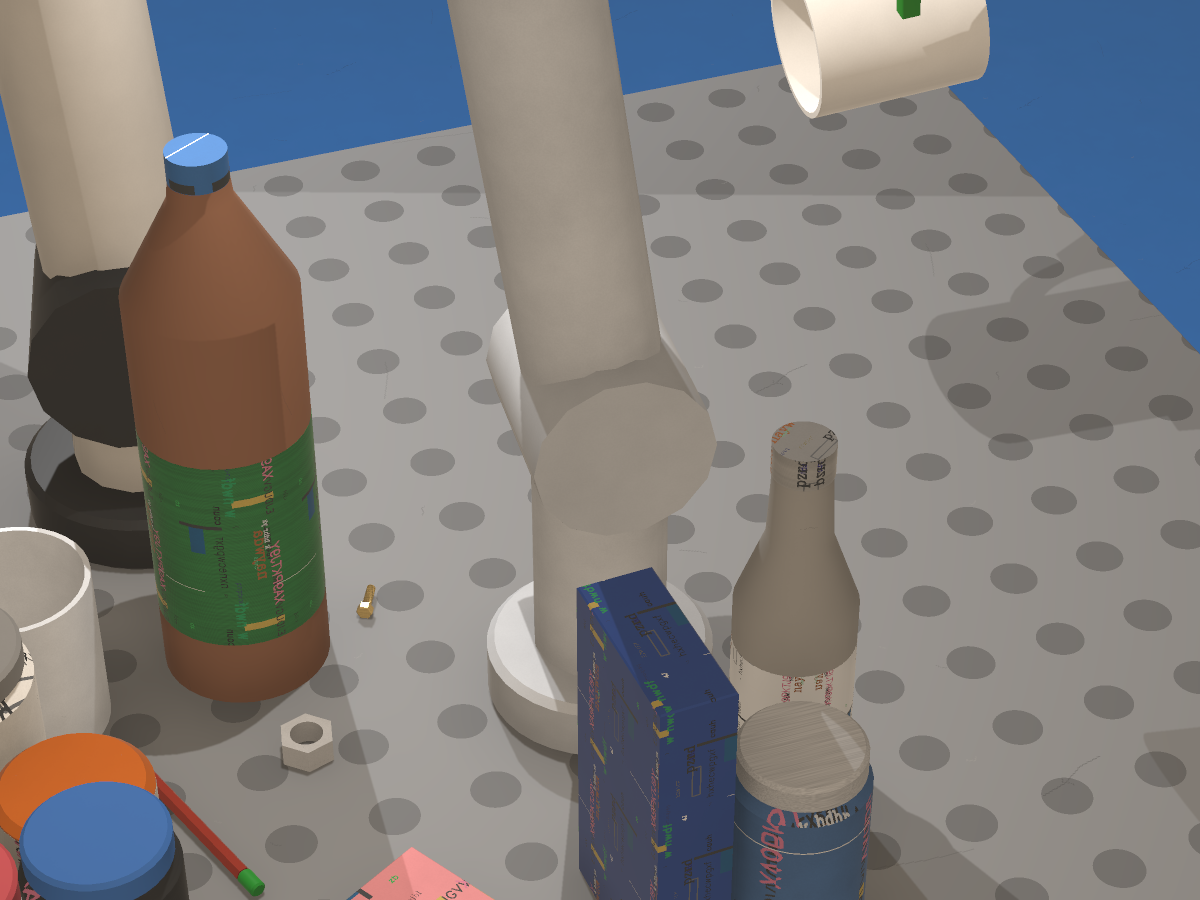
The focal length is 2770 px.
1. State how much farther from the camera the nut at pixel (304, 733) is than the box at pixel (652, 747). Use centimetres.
23 centimeters
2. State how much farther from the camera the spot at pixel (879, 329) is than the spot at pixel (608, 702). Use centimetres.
48 centimeters
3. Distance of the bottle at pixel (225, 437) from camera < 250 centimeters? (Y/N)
Y
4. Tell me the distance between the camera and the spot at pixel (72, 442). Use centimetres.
157 centimeters
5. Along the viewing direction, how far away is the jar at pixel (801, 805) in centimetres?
123 centimeters
